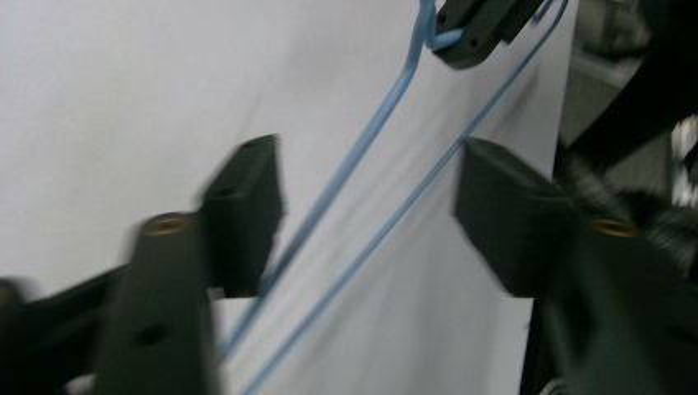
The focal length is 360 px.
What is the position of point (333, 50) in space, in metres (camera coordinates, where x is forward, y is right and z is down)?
(0.269, -0.011, -0.111)

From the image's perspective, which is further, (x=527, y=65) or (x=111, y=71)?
(x=527, y=65)

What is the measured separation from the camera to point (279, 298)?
0.672 feet

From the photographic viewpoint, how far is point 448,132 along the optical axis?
0.263m

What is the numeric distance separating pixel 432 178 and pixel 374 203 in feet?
0.153

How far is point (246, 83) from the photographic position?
0.248 m

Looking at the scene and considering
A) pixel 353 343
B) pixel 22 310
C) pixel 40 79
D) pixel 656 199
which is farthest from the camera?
pixel 656 199

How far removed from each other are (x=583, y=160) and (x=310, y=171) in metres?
0.335

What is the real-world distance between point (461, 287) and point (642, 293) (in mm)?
174

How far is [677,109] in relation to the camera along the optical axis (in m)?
0.335

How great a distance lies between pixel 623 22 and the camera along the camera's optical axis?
1.194 m

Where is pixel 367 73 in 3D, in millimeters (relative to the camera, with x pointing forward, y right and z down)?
(267, 15, -93)

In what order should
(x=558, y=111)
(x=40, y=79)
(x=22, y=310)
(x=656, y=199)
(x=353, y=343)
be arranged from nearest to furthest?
(x=22, y=310)
(x=353, y=343)
(x=40, y=79)
(x=558, y=111)
(x=656, y=199)

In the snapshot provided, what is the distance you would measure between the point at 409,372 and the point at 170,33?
0.274 meters

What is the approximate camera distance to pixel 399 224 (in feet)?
0.762

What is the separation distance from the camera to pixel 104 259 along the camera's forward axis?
0.197 meters

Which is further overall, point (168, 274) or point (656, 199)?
point (656, 199)

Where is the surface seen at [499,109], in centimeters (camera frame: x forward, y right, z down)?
(27.7, 11.9, -6.8)

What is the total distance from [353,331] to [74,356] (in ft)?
0.513

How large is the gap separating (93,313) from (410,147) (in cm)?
21.5

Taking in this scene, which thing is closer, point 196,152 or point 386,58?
point 196,152

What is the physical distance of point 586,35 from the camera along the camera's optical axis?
119.9 cm

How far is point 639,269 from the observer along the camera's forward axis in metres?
0.064
